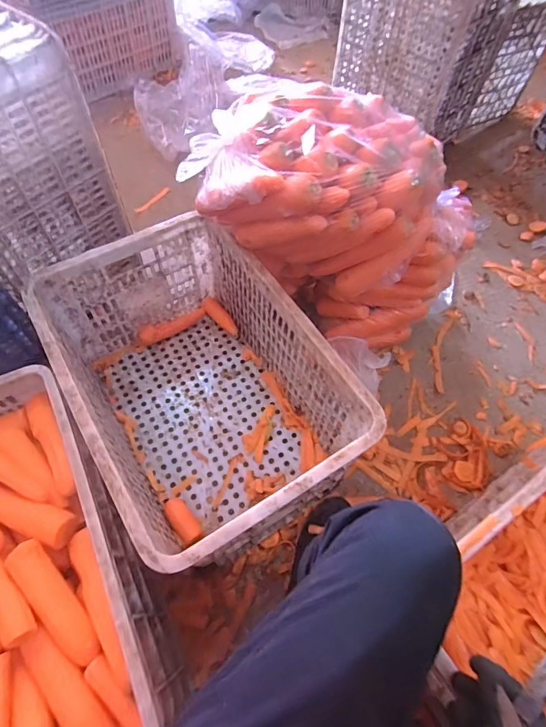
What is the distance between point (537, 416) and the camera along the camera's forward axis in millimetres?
883

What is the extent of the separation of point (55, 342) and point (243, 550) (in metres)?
0.461

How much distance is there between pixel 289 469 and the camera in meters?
0.790

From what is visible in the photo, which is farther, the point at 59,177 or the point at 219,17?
the point at 219,17

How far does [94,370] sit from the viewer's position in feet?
2.852

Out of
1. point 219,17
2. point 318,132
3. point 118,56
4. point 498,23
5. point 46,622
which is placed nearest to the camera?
point 46,622

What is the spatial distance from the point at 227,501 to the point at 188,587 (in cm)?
15.0

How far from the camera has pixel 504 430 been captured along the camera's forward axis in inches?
33.88

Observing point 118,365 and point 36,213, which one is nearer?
point 36,213

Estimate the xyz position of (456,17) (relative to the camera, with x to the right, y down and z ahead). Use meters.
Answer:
(0.414, -0.783, 0.938)

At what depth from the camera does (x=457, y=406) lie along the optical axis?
2.885 feet

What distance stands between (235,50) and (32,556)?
1.698m

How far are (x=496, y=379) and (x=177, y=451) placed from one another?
0.708 meters

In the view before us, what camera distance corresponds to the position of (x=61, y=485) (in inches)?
22.63

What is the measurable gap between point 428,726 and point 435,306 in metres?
0.778

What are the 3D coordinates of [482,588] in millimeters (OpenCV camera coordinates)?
(307, 331, 608)

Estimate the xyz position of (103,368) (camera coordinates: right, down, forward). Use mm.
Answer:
(-358, 11, 877)

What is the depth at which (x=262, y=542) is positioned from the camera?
2.392 ft

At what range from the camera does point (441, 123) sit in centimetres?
119.3

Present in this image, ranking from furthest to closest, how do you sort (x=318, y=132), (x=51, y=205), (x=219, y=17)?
1. (x=219, y=17)
2. (x=51, y=205)
3. (x=318, y=132)

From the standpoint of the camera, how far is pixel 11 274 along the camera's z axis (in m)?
0.726

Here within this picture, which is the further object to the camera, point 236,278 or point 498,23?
point 498,23

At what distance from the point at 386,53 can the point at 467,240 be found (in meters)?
0.693
